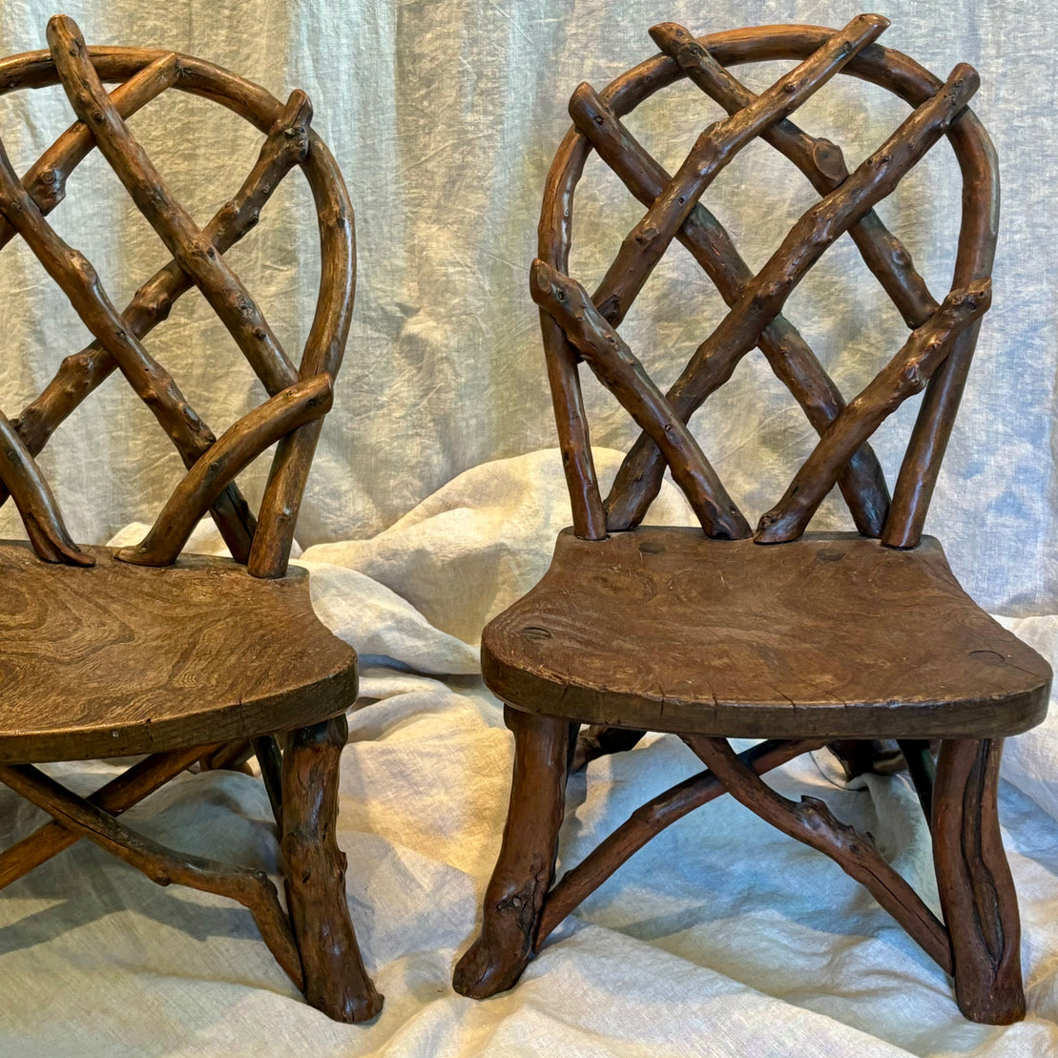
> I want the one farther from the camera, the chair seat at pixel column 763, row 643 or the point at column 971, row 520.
The point at column 971, row 520 is more distant.
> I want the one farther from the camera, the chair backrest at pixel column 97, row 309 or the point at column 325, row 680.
The chair backrest at pixel column 97, row 309 is more distant.
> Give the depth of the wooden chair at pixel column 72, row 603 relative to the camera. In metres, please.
1.063 metres.
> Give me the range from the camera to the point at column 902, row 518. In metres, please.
That's 1.130 metres.
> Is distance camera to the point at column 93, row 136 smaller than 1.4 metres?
Yes
